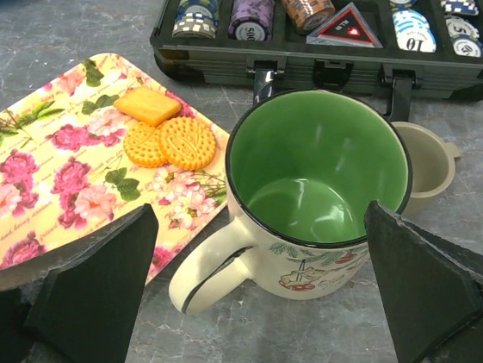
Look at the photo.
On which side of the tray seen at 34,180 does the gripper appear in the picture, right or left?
right

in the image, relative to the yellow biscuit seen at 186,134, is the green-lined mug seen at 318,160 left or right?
right

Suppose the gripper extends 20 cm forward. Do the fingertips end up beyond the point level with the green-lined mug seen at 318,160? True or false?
true

